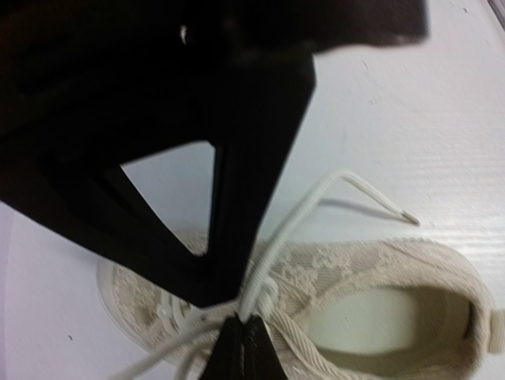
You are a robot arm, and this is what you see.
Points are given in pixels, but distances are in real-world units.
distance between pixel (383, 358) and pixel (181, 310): 10.4 centimeters
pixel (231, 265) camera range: 7.5 centimeters
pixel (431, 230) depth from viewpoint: 13.8 centimeters
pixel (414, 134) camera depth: 15.8 centimeters
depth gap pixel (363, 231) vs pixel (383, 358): 6.0 centimeters
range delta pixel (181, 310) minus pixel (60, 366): -10.2 centimeters
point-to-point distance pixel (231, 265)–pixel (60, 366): 34.4 centimeters
